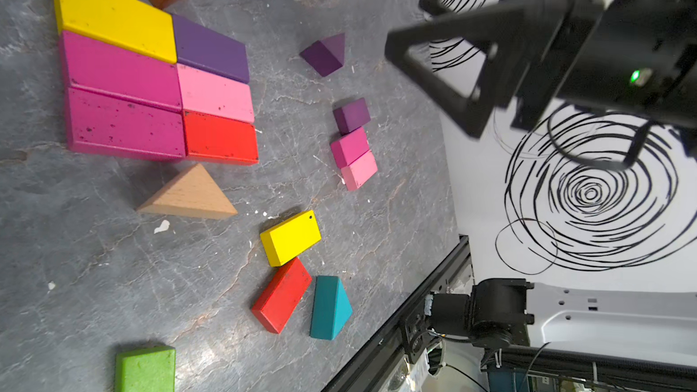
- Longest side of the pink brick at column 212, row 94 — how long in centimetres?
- 5.5 cm
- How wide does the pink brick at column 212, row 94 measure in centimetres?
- 3.1 cm
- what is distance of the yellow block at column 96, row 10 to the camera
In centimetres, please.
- 16.8 cm
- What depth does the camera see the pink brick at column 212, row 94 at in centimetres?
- 22.1 cm
